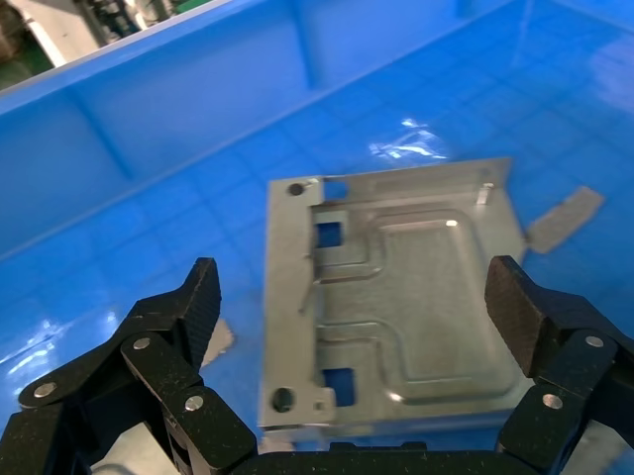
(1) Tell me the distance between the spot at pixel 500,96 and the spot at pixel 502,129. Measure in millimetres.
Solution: 47 millimetres
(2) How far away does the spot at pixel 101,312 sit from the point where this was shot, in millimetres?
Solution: 298 millimetres
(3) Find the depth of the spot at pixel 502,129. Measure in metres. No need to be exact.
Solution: 0.36 metres
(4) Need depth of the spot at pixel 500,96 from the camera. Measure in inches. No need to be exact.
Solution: 15 inches
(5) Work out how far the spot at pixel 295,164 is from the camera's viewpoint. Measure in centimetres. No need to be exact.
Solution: 36 centimetres
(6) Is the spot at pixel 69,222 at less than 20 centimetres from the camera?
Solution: no
